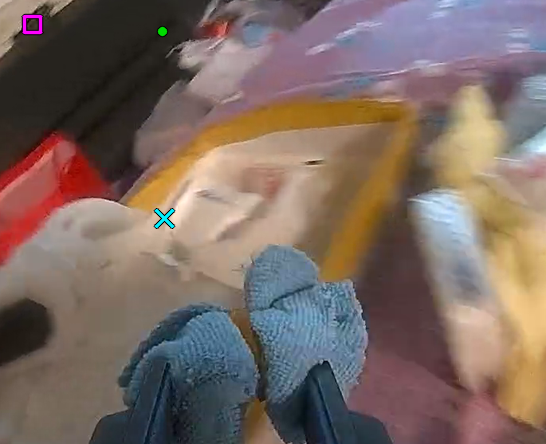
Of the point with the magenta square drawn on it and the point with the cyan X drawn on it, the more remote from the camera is the point with the magenta square drawn on it.
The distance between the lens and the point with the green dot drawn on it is 131.7 centimeters.
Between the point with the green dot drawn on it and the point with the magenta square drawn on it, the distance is 38.6 centimeters.
